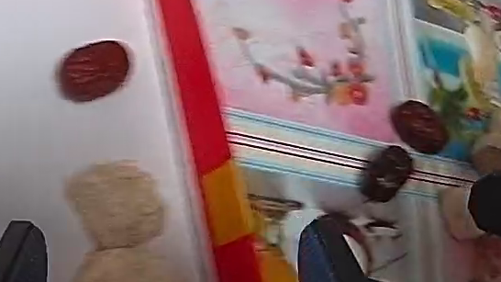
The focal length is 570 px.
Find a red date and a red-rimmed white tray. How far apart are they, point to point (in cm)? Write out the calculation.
Red date: at (94, 72), depth ≈ 19.4 cm
Red-rimmed white tray: at (191, 72), depth ≈ 20.2 cm
Offset in the image plane ≈ 3.3 cm
Depth offset = 20.2 - 19.4 = 0.8 cm
Total distance = sqrt(offset in the image plane^2 + depth offset^2) = sqrt(3.3^2 + 0.8^2) = 3.4 cm
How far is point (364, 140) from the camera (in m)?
0.238
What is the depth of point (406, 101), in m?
0.241
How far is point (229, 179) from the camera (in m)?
0.178
